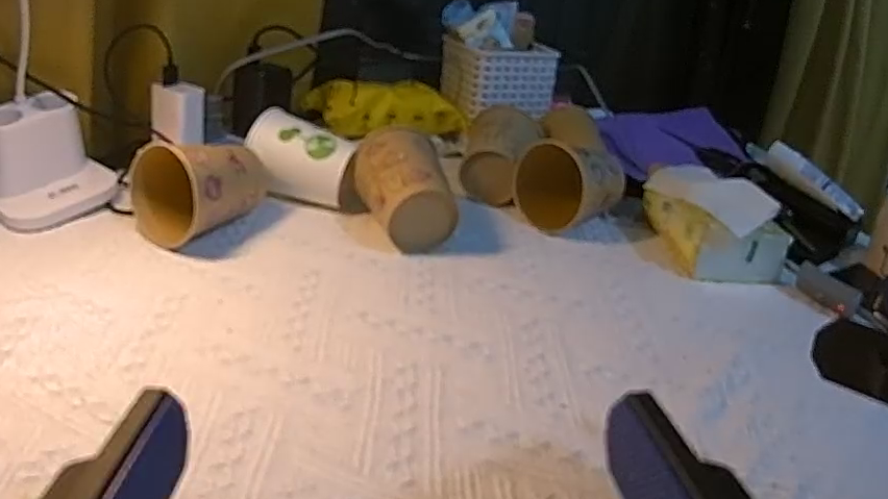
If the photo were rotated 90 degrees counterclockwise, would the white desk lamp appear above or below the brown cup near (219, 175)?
below
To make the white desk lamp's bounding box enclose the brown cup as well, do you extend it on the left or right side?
right
